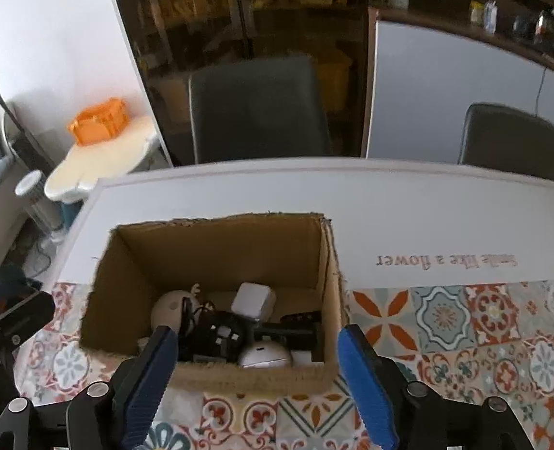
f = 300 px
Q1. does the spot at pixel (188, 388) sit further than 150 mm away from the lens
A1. Yep.

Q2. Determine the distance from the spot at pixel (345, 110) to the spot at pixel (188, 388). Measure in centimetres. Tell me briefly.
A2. The distance from the spot at pixel (345, 110) to the spot at pixel (188, 388) is 115.2 cm.

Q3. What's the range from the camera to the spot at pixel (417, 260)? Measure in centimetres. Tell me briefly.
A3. From where the picture was taken, the spot at pixel (417, 260) is about 41.9 cm away.

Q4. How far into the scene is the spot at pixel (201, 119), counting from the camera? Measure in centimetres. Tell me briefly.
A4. Measured from the camera, the spot at pixel (201, 119) is 82.0 cm away.

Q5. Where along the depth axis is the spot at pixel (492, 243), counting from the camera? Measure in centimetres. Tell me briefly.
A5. The spot at pixel (492, 243) lies at roughly 42.7 cm from the camera.

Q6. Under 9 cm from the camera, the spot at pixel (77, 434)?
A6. Yep.

